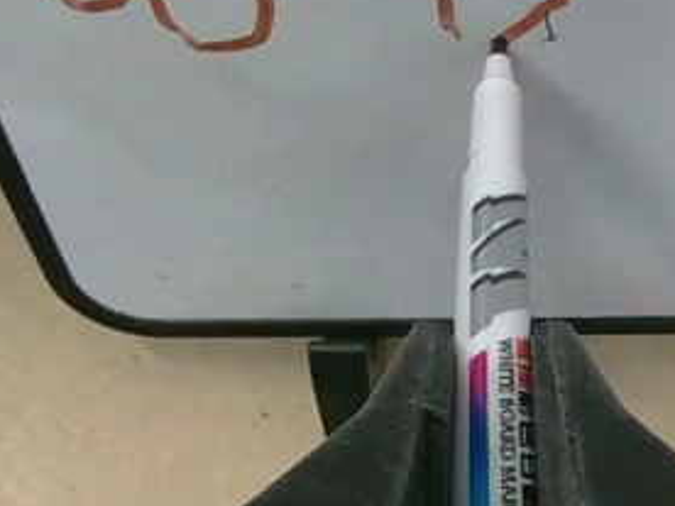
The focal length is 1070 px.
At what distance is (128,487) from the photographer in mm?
272

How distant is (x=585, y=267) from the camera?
22.0 cm

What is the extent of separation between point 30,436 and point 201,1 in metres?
0.14

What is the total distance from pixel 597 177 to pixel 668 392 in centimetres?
8.2

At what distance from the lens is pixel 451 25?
181mm

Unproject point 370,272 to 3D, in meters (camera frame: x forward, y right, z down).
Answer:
(0.229, 0.008, 0.004)

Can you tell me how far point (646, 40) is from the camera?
0.18m

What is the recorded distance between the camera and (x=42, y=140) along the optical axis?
0.21 meters

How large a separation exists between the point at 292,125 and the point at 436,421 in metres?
0.11

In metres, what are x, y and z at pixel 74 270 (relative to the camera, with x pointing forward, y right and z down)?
(0.241, -0.055, 0.004)

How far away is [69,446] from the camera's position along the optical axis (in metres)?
0.28

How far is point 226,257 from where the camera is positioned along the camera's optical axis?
23.2cm

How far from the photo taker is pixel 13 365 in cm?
27.9

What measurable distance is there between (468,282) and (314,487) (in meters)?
0.06

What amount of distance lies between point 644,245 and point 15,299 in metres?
0.16

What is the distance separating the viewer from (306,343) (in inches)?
10.59

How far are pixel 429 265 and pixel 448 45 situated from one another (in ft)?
0.18

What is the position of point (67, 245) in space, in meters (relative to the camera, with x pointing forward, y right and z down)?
(0.236, -0.056, -0.002)
